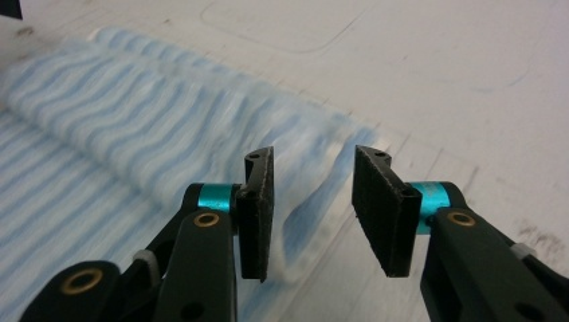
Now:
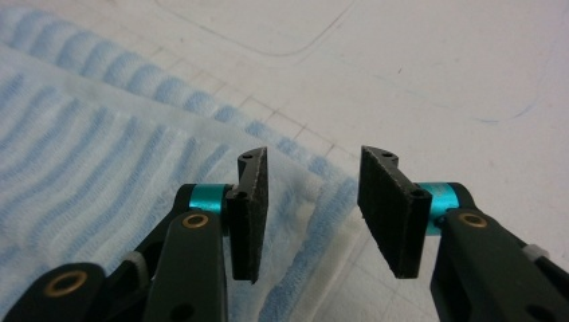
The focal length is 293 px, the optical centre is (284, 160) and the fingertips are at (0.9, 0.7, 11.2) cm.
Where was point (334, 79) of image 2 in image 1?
[350, 66]
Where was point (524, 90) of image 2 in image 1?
[515, 66]
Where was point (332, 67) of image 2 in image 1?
[347, 58]
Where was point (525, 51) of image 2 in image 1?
[516, 37]
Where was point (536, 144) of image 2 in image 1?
[528, 104]
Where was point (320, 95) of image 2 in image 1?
[338, 78]
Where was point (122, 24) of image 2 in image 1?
[177, 38]
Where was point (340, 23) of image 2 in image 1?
[353, 26]
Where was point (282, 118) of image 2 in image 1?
[307, 96]
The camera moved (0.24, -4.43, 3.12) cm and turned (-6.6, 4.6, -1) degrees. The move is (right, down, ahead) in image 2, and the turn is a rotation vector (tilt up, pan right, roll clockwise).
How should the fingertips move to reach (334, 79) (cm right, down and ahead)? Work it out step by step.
Match in image 1: (350, 66)
Lens distortion: small
Corrected for the turn = (350, 66) rotated by (6.6, -4.6, 1) degrees = (330, 30)
Parallax in y = 30 - 79 = -49 px
Pixels from centre = 30 - 160 = -130 px
Depth = (focal length * move down - pixels from centre * move ahead) / parallax = (293 * (-4.43) - (-130) * 3.12) / (-49) = (-1297.99 - (-405.6)) / (-49) = -892.39 / (-49) = 18.2 cm
Right of the camera = (x - centre x) * depth / focal length = (334 - 284) * 18.2 / 293 = 3.1 cm
Down from the camera = (y - centre y) * depth / focal length = (79 - 160) * 18.2 / 293 = -5.0 cm
From the fingertips = (right, down, depth) - fingertips = (3.1, -5.0, 18.2) - (0.9, 0.7, 11.2) = (2.2, -5.7, 7.0) cm
Would closing now pinch that exact spot? no
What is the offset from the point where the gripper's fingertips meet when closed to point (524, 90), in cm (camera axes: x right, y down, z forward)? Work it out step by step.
Match in image 1: (515, 66)
Lens distortion: small
Corrected for the turn = (515, 66) rotated by (6.6, -4.6, 1) degrees = (490, 38)
Parallax in y = 38 - 90 = -52 px
Pixels from centre = 38 - 160 = -122 px
Depth = (focal length * move down - pixels from centre * move ahead) / parallax = (293 * (-4.43) - (-122) * 3.12) / (-52) = (-1297.99 - (-380.64)) / (-52) = -917.35 / (-52) = 17.6 cm
Right of the camera: about 14.6 cm
Down from the camera: about -4.3 cm
From the fingertips = (right, down, depth) - fingertips = (14.6, -4.3, 17.6) - (0.9, 0.7, 11.2) = (13.7, -5.0, 6.4) cm
Would closing now pinch that exact spot? no
